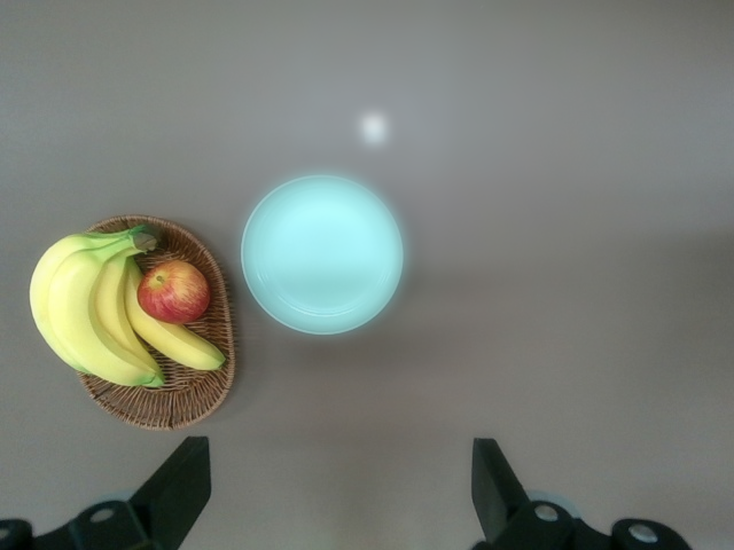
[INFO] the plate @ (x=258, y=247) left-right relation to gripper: Left.
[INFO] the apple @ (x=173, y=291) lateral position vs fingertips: Left by 21.3 centimeters.
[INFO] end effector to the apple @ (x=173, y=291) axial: 33.9 centimeters.
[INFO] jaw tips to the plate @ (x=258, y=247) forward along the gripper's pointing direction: 39.8 centimeters.
